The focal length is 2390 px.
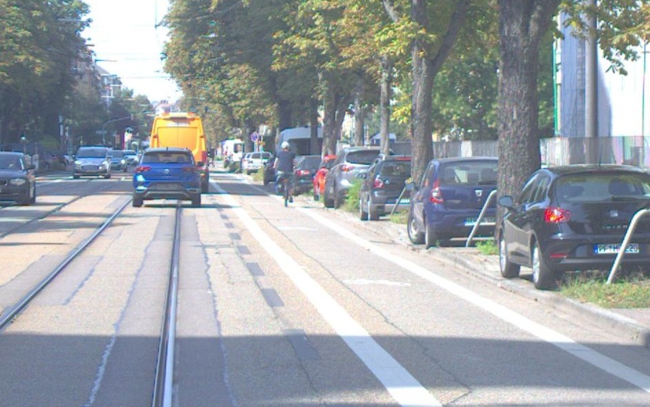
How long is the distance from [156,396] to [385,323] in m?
7.31

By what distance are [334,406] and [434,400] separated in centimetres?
82

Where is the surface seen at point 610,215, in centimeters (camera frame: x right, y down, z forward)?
(328, 13, 2757)

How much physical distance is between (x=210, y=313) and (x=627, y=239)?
684cm

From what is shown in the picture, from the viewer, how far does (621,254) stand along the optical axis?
90.3 feet

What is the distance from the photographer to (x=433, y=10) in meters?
48.3

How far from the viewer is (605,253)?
2751 cm

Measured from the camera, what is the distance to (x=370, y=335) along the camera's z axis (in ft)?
65.6

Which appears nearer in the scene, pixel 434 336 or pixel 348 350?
pixel 348 350

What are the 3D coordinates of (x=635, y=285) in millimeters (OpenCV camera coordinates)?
(3184, 834, 24722)

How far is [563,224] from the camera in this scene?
27571 millimetres

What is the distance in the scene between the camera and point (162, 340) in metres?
19.2

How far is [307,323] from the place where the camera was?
21148 millimetres

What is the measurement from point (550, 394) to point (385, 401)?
1359 millimetres

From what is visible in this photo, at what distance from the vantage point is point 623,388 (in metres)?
16.2

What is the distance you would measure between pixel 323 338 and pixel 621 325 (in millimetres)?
3998

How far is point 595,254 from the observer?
27.6 meters

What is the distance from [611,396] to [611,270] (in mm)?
11928

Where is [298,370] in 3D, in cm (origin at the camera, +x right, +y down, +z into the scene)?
(-19, 115, 1668)
